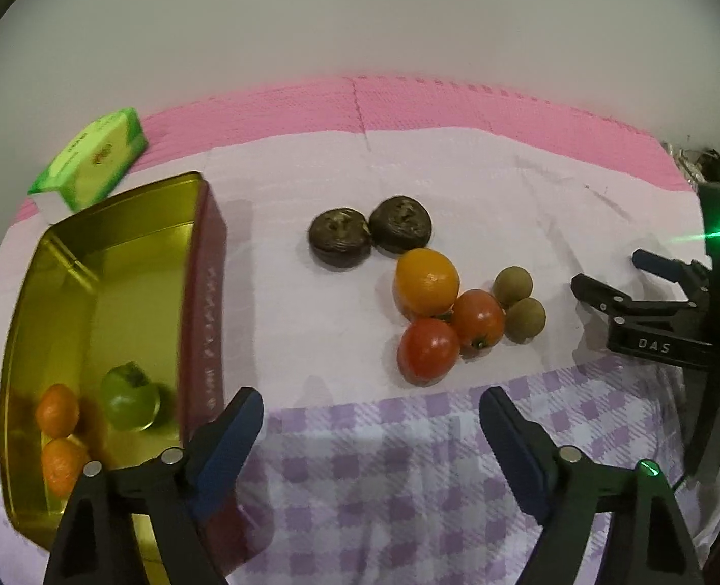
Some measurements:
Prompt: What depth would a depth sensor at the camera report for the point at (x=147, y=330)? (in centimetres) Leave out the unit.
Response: 17.1

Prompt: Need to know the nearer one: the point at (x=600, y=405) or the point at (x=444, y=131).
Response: point at (x=600, y=405)

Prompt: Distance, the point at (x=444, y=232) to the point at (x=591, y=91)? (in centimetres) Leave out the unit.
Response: 46.0

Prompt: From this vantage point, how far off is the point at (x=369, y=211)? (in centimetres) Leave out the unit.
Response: 22.4

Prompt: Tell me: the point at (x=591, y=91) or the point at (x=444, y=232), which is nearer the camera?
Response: point at (x=444, y=232)

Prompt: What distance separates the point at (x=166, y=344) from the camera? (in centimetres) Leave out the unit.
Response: 16.8

